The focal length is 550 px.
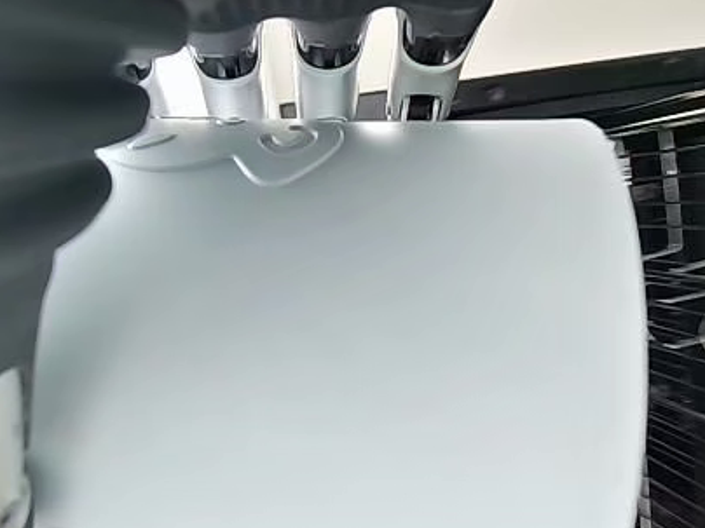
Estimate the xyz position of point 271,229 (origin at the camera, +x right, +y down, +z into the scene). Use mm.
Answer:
(-13, -6, 88)

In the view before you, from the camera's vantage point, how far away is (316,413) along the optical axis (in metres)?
0.081

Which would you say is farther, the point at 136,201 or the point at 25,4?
the point at 136,201

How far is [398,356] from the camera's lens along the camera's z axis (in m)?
0.081

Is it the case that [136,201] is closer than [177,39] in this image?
No

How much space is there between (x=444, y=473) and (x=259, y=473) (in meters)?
0.027

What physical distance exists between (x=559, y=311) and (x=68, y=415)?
0.076 meters

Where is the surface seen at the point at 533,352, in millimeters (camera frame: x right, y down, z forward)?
(25, 12, 80)

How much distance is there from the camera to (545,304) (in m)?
0.081

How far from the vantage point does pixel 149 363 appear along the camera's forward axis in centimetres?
8.4

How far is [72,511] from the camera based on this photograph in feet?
0.287

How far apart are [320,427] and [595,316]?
0.042 m

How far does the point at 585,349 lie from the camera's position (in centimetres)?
8.0

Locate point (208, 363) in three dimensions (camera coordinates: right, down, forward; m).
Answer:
(-0.022, 0.015, 0.083)

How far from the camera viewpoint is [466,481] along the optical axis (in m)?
0.079

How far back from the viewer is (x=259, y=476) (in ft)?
0.267

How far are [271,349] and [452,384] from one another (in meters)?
0.027

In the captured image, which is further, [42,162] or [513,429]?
[513,429]

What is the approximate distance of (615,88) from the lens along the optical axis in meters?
0.377

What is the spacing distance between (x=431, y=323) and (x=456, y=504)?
0.025 meters
